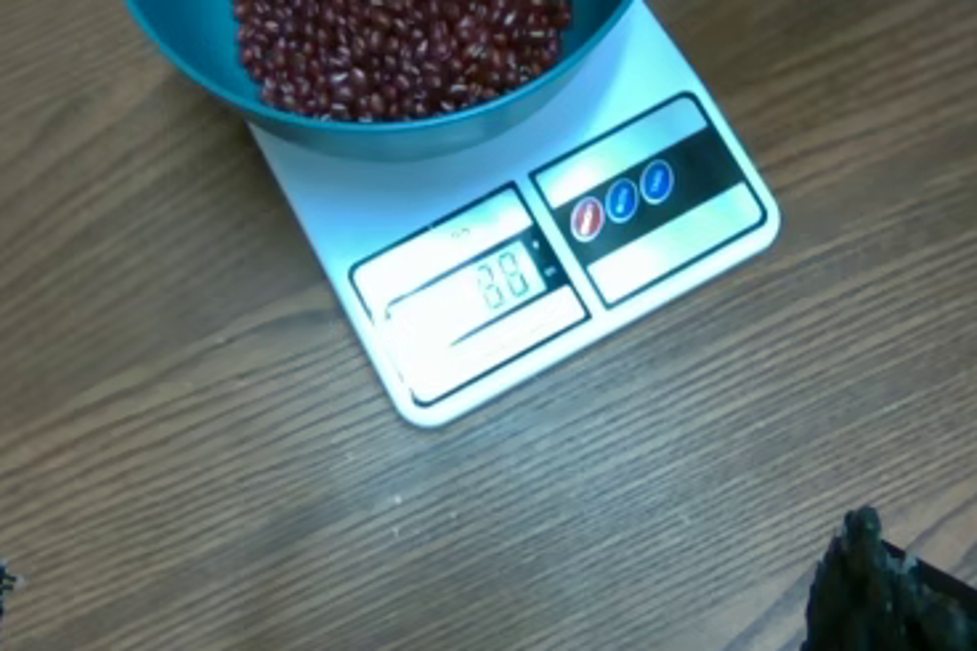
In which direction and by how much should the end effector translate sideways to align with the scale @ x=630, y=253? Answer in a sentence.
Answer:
The lateral move that lines the hand up with the scale @ x=630, y=253 is 7 centimetres right.
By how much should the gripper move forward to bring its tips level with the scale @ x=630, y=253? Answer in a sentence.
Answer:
Only counting the approach direction, the scale @ x=630, y=253 is forward of the fingertip plane by 20 centimetres.
